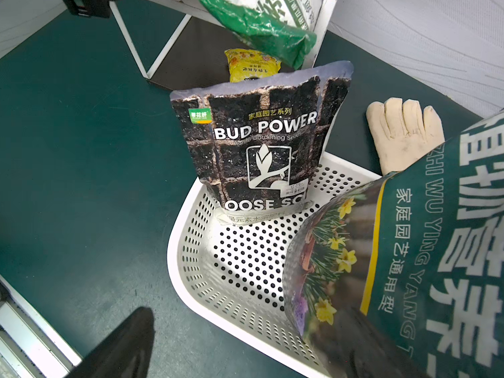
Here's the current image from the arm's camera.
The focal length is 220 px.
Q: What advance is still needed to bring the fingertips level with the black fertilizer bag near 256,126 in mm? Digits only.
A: 168
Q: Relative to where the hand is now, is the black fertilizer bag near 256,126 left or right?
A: right
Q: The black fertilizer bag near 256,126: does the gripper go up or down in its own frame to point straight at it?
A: up
